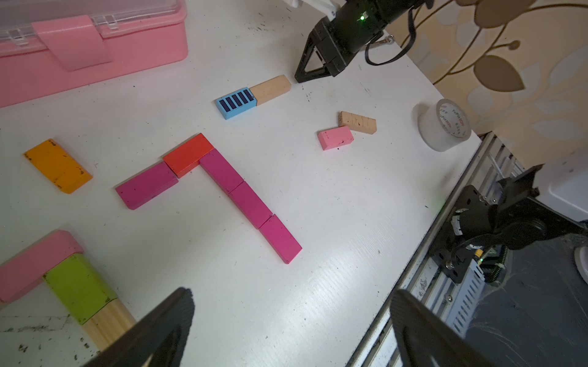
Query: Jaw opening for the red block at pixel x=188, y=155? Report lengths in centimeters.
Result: 3.5
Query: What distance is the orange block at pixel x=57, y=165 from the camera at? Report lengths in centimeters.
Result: 22.8
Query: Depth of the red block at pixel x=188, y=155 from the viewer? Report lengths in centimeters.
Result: 27.3
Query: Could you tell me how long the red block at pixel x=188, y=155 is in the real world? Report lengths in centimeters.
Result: 5.8
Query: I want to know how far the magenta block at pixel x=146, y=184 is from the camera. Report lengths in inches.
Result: 9.8
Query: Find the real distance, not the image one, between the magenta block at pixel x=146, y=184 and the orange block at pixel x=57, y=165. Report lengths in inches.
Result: 3.5
